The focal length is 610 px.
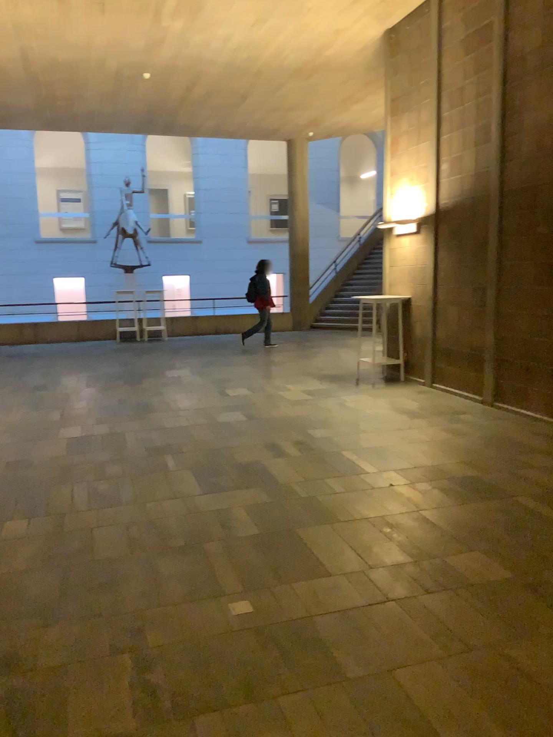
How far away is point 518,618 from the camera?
2654 millimetres

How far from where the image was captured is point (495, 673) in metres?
2.31

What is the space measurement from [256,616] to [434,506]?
1.64 meters

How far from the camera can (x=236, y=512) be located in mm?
3912

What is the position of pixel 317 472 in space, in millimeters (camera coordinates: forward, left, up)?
(4660, -317, -853)

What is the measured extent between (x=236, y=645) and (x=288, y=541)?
99cm

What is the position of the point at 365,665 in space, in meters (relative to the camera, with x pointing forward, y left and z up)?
(2.38, -0.35, -1.19)

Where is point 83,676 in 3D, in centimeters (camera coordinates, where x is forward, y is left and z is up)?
(235, 74, -122)

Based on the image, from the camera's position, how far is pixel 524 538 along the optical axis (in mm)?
3424

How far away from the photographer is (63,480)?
449 centimetres

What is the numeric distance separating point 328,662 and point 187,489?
6.97 ft

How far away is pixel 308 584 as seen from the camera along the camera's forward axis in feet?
9.85

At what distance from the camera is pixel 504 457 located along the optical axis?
4.82 meters

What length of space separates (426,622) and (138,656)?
4.03ft

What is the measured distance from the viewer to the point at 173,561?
10.7ft

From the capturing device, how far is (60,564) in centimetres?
325
